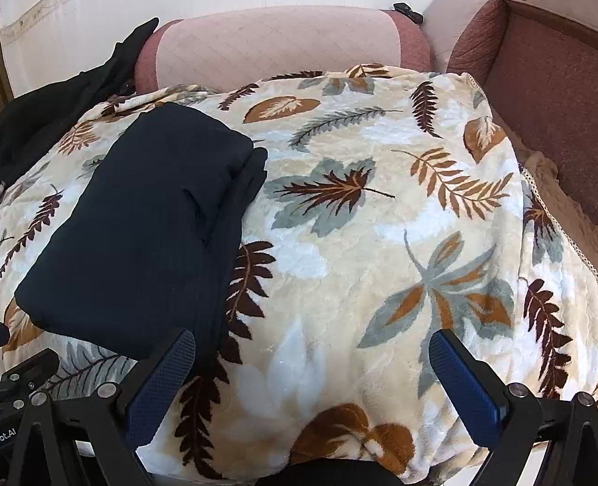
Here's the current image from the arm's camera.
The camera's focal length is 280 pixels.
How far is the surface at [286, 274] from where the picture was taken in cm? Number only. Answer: 23.6
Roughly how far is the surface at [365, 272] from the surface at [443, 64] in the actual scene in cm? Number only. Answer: 68.7
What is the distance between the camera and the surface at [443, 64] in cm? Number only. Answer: 57.9
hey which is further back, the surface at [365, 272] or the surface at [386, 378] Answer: surface at [365, 272]
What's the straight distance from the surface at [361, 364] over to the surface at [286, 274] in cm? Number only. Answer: 9.6
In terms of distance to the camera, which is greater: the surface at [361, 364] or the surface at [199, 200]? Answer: surface at [199, 200]
